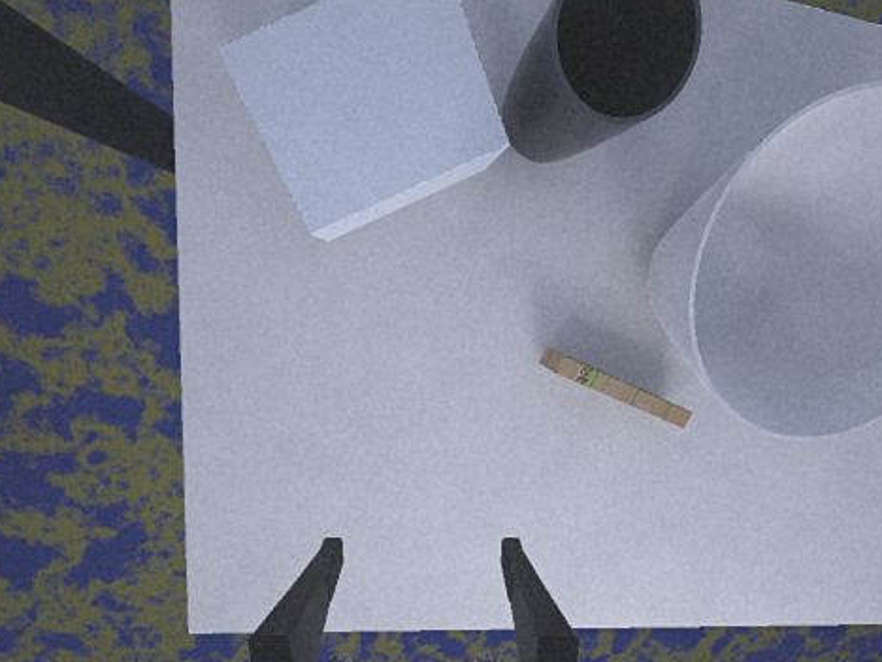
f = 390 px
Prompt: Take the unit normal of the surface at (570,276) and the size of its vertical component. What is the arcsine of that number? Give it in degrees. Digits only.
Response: 90

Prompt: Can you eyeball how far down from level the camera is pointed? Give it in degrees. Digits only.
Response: 78

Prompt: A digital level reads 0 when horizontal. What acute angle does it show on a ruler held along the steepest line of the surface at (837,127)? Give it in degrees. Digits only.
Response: 67

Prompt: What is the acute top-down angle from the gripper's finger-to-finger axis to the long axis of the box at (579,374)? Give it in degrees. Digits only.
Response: 24

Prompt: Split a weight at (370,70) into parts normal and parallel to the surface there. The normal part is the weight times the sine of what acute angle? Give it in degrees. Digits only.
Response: 90

